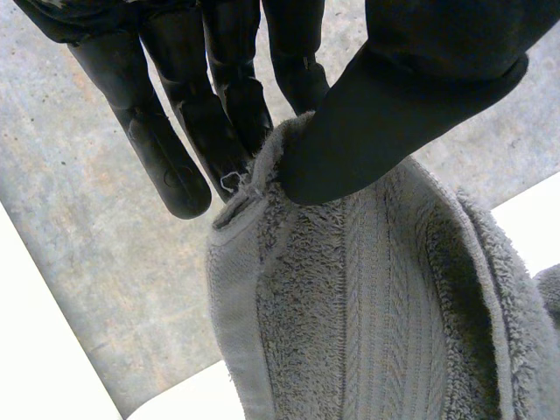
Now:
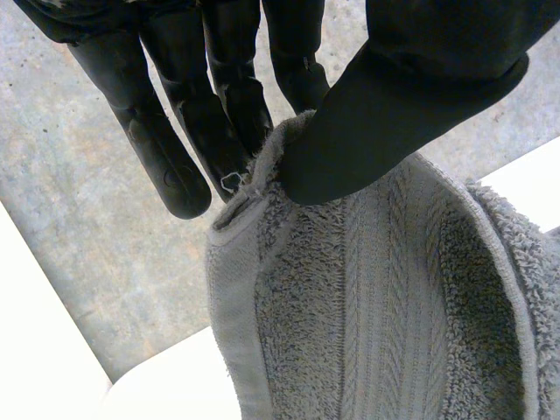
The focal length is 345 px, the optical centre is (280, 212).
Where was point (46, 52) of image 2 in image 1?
[67, 88]
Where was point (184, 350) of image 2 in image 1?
[197, 385]
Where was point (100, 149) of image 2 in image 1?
[116, 180]
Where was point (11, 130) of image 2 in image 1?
[31, 163]
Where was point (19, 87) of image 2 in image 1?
[40, 121]
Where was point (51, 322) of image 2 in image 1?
[63, 356]
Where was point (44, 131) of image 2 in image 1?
[62, 164]
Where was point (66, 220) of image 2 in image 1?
[81, 251]
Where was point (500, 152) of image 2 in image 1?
[518, 178]
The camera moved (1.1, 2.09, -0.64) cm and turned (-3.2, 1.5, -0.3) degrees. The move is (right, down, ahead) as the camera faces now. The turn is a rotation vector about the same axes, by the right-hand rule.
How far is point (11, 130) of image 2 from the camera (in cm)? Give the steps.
In image 1: (31, 163)
Lens distortion: small
Without the rotation = (31, 163) rotated by (3.2, -1.5, 0.3) degrees = (15, 141)
Shift in y = 141 − 130 = 11 px
Pixels from centre = 141 − 212 = -71 px
Depth = (focal length × move down − pixels from centre × move ahead) / shift = (345 × 2.09 − (-71) × (-0.64)) / 11 = (721.05 − 45.44) / 11 = 675.61 / 11 = 61.4 cm
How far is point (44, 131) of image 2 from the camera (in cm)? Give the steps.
In image 1: (62, 164)
Lens distortion: small
Without the rotation = (62, 164) rotated by (3.2, -1.5, 0.3) degrees = (47, 142)
Shift in y = 142 − 131 = 11 px
Pixels from centre = 142 − 212 = -70 px
Depth = (focal length × move down − pixels from centre × move ahead) / shift = (345 × 2.09 − (-70) × (-0.64)) / 11 = (721.05 − 44.8) / 11 = 676.25 / 11 = 61.5 cm
